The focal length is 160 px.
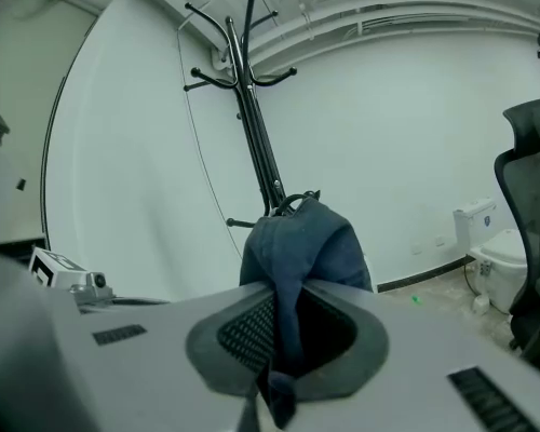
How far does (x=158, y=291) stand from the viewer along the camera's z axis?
0.574 metres

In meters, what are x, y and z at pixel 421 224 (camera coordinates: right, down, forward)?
(1.302, 0.102, 1.072)

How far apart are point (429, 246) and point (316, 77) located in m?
1.982

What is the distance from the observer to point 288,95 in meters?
1.420

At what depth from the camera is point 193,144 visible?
3.013ft

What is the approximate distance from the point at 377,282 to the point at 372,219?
1.984 feet

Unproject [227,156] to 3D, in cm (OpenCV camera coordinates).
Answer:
(-33.6, -45.5, 119.7)

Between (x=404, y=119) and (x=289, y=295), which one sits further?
(x=404, y=119)

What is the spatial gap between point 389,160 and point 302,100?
3.313ft

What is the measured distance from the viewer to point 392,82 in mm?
975

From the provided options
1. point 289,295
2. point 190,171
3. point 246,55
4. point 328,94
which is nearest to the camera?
point 289,295

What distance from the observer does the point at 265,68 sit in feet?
4.722

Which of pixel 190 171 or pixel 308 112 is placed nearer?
pixel 190 171

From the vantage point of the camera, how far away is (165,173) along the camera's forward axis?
2.379ft

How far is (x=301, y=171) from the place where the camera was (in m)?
1.458

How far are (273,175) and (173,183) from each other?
2.133ft

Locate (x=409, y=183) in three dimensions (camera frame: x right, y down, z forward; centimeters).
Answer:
(118.1, -25.9, 107.4)

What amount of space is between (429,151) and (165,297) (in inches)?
79.70

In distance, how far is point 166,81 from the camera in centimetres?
75.5

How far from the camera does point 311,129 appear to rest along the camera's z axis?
137.0 centimetres

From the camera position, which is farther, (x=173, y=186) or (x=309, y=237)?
(x=173, y=186)

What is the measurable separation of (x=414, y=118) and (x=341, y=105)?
0.688 metres

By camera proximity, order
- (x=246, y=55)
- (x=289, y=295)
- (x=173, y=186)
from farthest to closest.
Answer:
(x=173, y=186) > (x=246, y=55) > (x=289, y=295)
